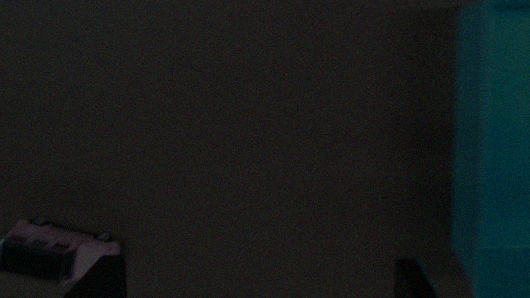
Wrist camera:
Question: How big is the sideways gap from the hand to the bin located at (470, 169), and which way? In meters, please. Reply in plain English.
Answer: The sideways correction needed to align the end effector with the bin located at (470, 169) is 0.20m right.

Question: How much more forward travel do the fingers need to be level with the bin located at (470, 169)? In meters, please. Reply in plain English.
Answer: The approach depth from the fingertips to the bin located at (470, 169) is about 0.32m.

